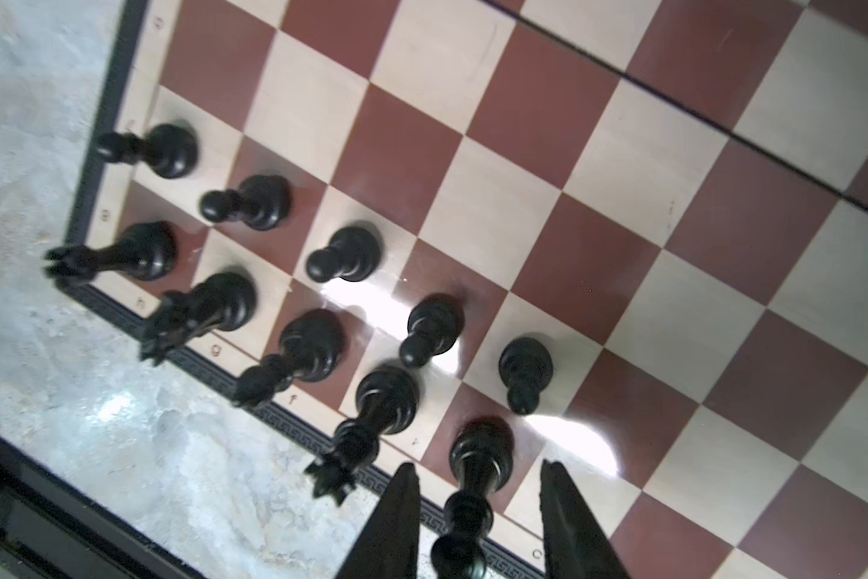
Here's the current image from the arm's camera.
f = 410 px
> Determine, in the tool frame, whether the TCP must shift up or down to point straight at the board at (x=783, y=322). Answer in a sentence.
The gripper should go up.
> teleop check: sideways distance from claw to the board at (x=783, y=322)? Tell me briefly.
8.3cm to the right, roughly.
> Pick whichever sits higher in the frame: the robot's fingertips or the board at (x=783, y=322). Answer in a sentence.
The board at (x=783, y=322) is higher in the frame.
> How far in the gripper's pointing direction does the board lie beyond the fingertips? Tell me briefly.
Approx. 2.7cm.
